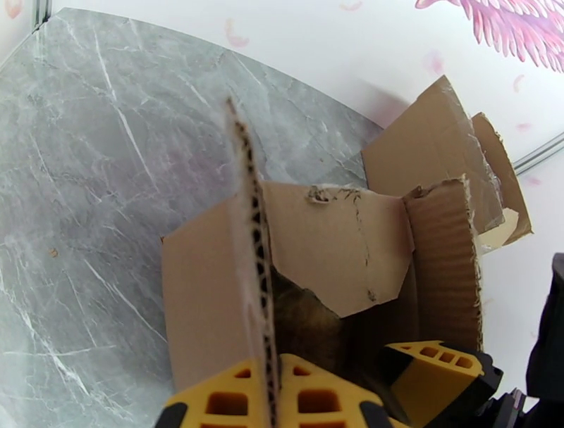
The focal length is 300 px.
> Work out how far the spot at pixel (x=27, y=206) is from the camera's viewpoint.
Its depth is about 226 mm.
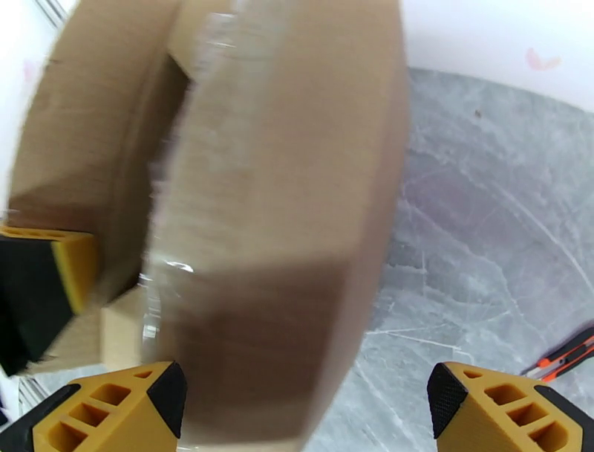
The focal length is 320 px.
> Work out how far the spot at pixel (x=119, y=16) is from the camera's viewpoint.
Its depth is about 104 mm.
